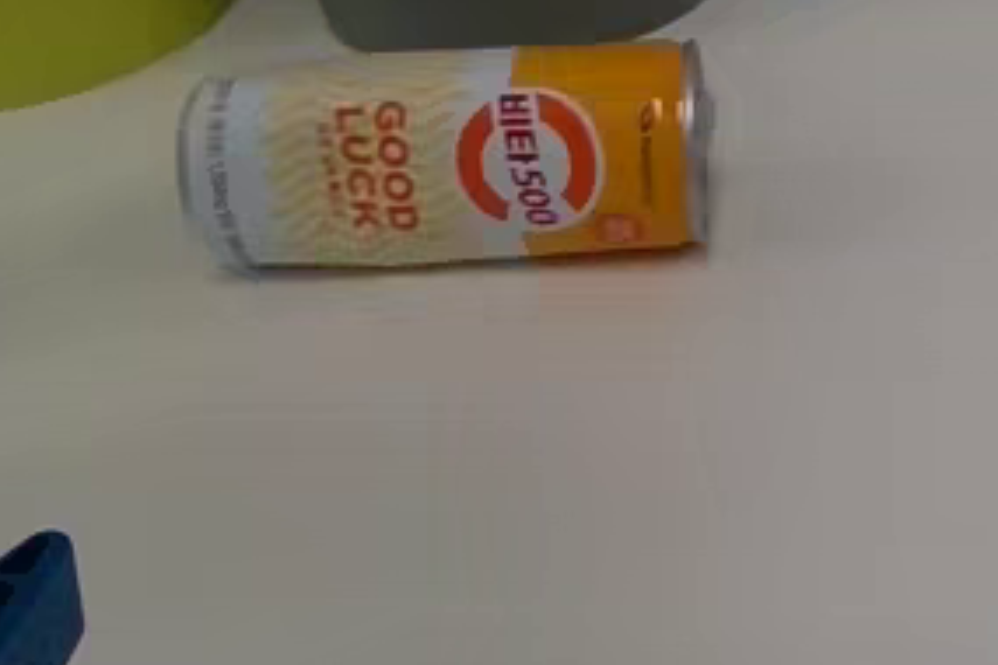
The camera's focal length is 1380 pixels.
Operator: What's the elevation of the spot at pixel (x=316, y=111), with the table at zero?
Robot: roughly 5.0 centimetres
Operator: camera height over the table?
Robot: roughly 19.2 centimetres
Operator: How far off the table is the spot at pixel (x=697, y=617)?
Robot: roughly 0.0 centimetres
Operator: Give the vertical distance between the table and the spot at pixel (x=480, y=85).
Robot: roughly 5.2 centimetres
